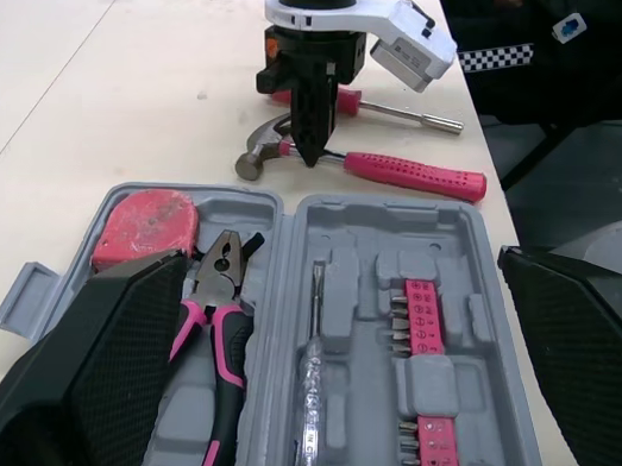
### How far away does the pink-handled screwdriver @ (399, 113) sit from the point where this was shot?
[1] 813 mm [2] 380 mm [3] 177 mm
2

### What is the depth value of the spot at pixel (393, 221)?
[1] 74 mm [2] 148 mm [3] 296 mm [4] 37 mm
3

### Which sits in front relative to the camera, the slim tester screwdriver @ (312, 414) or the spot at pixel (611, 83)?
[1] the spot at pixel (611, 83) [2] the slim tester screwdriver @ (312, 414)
2

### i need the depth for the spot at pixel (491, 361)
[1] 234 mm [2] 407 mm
1

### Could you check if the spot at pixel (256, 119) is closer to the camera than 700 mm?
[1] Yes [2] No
1

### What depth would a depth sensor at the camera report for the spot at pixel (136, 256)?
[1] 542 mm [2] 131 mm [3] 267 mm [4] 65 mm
3

